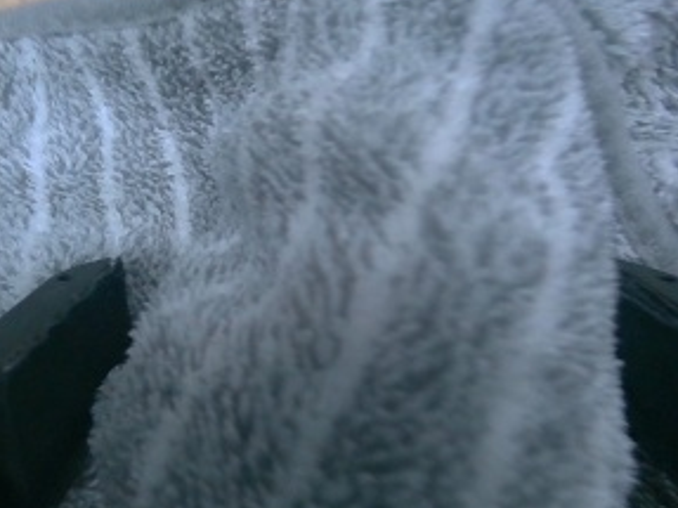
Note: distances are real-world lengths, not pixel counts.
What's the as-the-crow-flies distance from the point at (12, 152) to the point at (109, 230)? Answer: approximately 0.9 inches
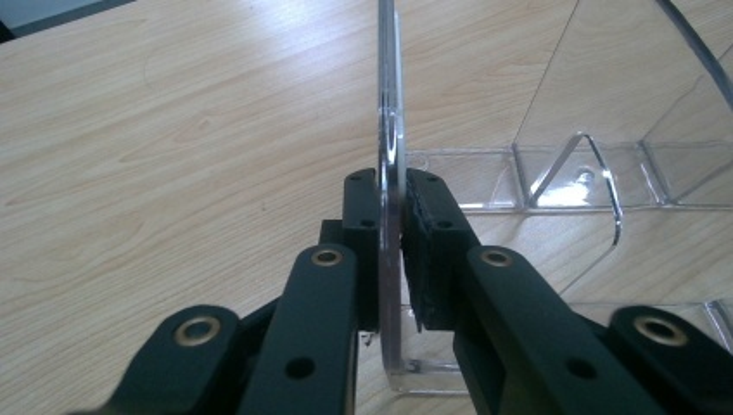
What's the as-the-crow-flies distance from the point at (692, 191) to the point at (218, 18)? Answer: approximately 15.0 inches
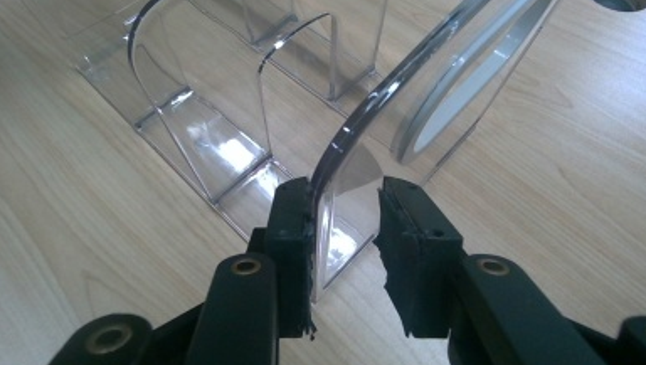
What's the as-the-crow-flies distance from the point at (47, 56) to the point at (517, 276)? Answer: approximately 12.9 inches
